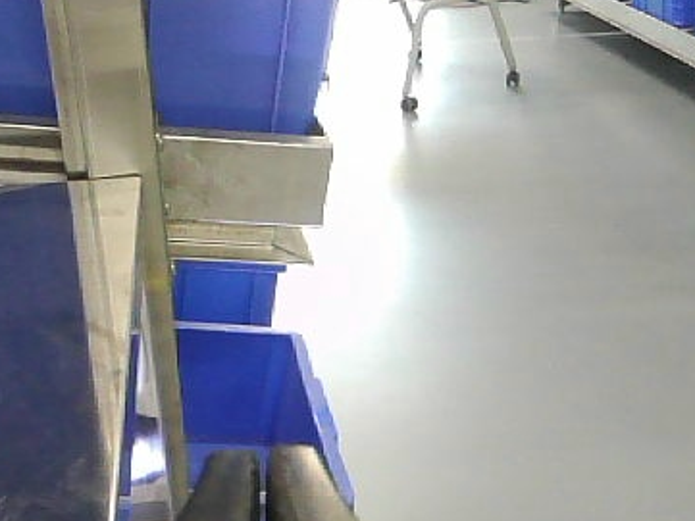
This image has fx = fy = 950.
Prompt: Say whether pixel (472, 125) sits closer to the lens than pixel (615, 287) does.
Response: nope

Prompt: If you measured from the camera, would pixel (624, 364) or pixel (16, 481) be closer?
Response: pixel (16, 481)

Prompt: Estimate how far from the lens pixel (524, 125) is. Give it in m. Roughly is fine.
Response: 3.3 meters

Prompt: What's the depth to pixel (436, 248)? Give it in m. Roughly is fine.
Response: 2.4 meters

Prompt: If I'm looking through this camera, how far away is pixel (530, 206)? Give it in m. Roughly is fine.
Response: 2.7 meters

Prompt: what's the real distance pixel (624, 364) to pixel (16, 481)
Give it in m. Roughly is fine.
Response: 1.7 meters

